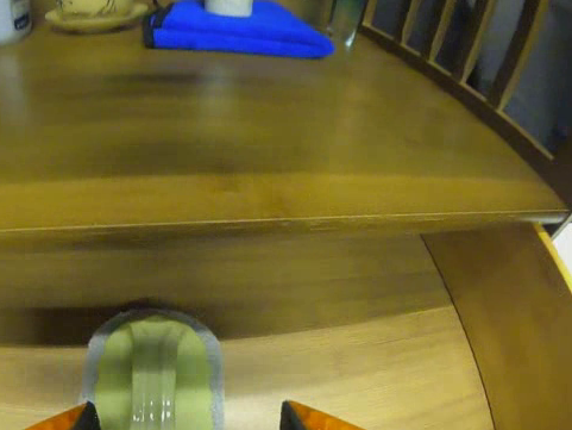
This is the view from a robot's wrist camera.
The spot at pixel 2,145 is how far from the camera? Use a full sentence.
Answer: The camera is separated from the spot at pixel 2,145 by 134 millimeters.
By how much does the camera's distance to the spot at pixel 337,375 exceed its distance to the spot at pixel 23,193? Use a full sentence.
Answer: The depth gap between the spot at pixel 23,193 and the farther spot at pixel 337,375 is 98 millimeters.
Quick one: depth of the spot at pixel 384,287? Use a full sentence.
Answer: The distance between the camera and the spot at pixel 384,287 comes out to 275 millimeters.
